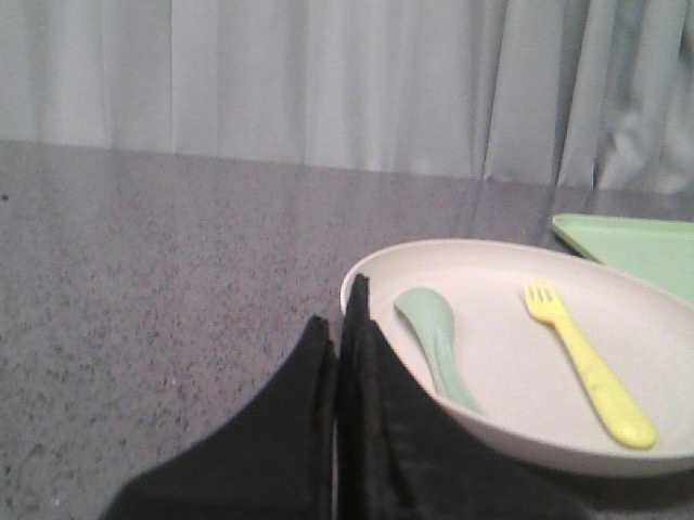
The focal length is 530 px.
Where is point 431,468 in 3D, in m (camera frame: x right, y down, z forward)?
(0.010, 0.029, 0.066)

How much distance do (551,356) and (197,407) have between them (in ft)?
0.677

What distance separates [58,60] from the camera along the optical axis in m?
0.711

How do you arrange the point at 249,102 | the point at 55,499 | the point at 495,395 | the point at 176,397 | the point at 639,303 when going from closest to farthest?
the point at 55,499, the point at 176,397, the point at 495,395, the point at 639,303, the point at 249,102

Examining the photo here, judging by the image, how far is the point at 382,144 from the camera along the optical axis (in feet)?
2.482

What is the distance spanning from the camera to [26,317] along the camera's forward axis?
31.4 centimetres

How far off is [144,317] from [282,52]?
489 mm

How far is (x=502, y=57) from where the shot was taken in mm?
715

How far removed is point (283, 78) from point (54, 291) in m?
0.465

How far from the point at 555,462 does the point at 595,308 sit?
0.189 m

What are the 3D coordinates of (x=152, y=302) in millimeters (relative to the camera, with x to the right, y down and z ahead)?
(-126, 43, 343)

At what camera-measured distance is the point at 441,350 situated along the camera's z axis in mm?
300

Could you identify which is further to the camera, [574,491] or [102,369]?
[102,369]

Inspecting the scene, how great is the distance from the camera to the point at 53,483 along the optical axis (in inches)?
8.03

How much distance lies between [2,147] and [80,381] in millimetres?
575

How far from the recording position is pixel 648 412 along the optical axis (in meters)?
0.276

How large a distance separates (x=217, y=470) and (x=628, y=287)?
0.379 meters

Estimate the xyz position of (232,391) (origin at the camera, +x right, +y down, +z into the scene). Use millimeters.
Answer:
(-57, 77, 265)

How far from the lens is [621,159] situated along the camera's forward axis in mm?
774

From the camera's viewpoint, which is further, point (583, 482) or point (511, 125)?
point (511, 125)

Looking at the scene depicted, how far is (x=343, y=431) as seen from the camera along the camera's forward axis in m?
0.103

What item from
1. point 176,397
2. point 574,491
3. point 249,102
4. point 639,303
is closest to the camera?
point 574,491
